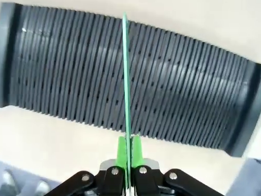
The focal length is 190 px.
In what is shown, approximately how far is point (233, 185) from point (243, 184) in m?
0.13

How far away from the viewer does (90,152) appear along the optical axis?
0.33 metres

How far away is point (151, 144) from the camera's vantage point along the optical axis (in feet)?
1.05

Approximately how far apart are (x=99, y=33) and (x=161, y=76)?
0.12 meters

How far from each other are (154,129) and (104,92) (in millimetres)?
103

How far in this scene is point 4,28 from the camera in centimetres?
23.5

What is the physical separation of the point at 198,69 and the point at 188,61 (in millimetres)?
20

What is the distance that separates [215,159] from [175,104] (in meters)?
0.17

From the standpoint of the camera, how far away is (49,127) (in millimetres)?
319

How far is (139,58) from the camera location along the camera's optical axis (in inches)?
11.01

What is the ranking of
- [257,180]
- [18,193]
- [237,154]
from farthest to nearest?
[257,180] → [18,193] → [237,154]

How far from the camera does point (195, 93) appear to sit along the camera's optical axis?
0.29m

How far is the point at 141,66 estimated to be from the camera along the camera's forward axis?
0.926 ft

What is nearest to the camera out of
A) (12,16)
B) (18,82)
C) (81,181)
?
(81,181)

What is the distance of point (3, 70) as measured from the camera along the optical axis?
0.25 metres

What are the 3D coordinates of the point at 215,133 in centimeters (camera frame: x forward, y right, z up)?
(31.6, 15.5, -6.5)

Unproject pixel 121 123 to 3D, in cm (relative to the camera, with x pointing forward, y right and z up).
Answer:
(30.8, -1.4, -4.2)

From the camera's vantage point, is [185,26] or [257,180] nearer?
[185,26]

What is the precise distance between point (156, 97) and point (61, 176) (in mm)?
254

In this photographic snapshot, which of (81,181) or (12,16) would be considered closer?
(81,181)

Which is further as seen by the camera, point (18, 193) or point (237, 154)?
point (18, 193)

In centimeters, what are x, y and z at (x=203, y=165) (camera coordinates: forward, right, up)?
(35.2, 15.1, -14.0)

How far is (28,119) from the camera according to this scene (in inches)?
12.48
